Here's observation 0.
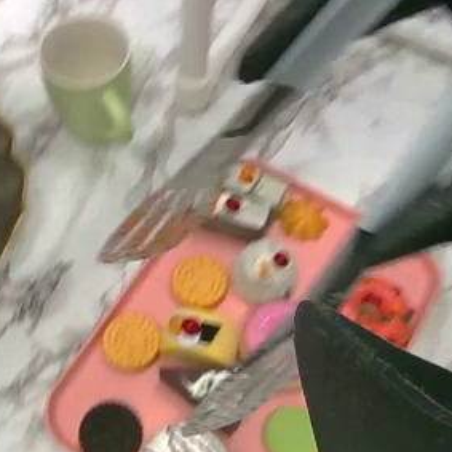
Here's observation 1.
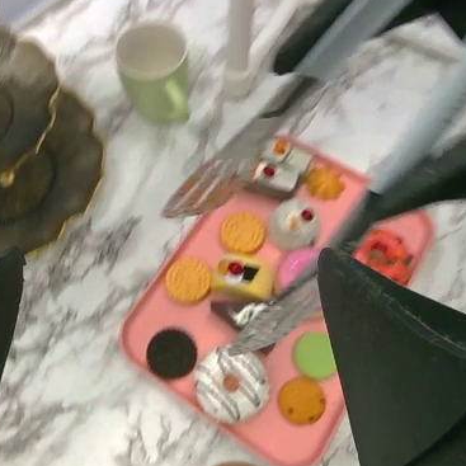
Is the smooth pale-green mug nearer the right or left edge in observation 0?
left

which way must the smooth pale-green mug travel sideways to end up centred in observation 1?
right

